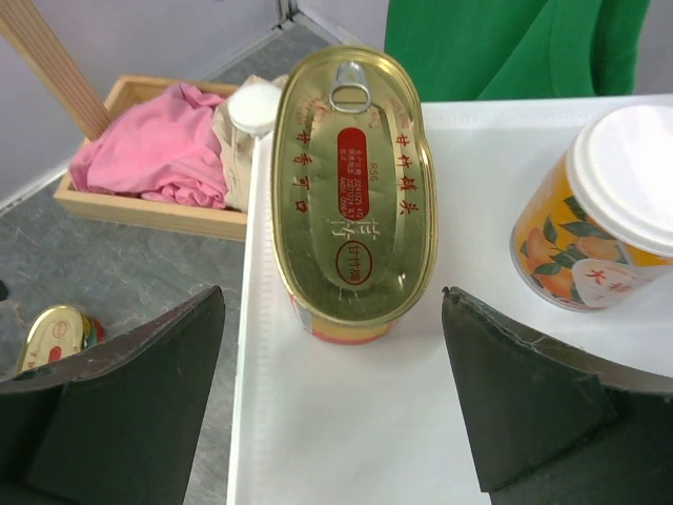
The oval tin at pixel (352,189) and the small white-lidded can at pixel (604,221) differ in depth, and the closer of them is the small white-lidded can.
Looking through the camera, the spot at (603,162) is about 15.4 cm away.
The distance separating the spot at (26,247) and the small white-lidded can at pixel (604,221) is roughly 68.1 cm.
Ranking the spot at (52,72) and the spot at (119,469) by depth, the farther comes out as the spot at (52,72).
The depth of the spot at (147,163) is 55.3 cm.
